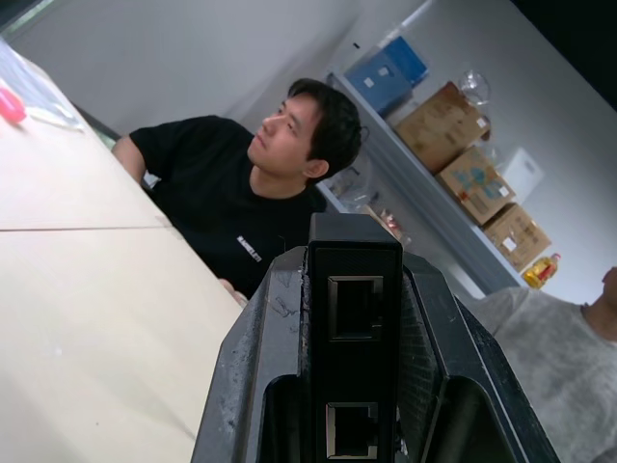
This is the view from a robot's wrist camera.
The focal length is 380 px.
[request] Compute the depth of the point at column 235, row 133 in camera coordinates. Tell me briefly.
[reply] Estimated at 92.1 centimetres.
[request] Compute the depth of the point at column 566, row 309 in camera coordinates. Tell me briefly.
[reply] Estimated at 88.6 centimetres.
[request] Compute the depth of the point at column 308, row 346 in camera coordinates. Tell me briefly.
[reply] Estimated at 6.3 centimetres.
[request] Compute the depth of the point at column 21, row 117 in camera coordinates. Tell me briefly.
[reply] Estimated at 44.2 centimetres.
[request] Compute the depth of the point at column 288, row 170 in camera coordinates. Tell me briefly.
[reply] Estimated at 84.4 centimetres.
